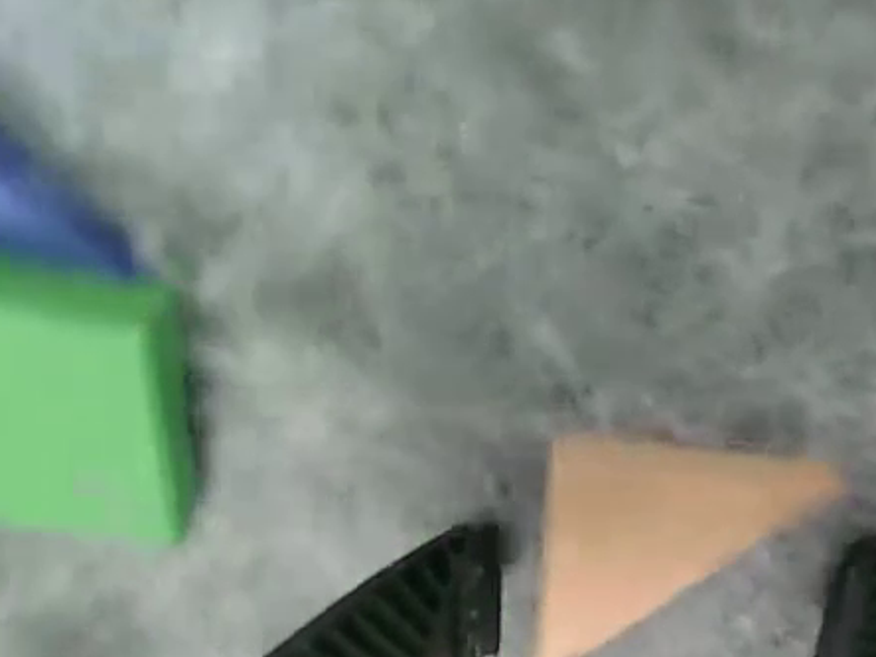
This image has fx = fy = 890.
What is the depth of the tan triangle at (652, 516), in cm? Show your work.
Physical size ≈ 2.3 cm
Opposite edges: (601, 436), (694, 583)
Apparent size = sqrt((694 - 601)^2 + (583 - 436)^2) = 174 px
Distance from the camera = focal length * physical size / apparent size = 890 * 2.3 / 174 = 11.8 cm
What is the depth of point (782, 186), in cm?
10.3
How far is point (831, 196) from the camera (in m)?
0.103
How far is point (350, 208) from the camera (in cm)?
10.7
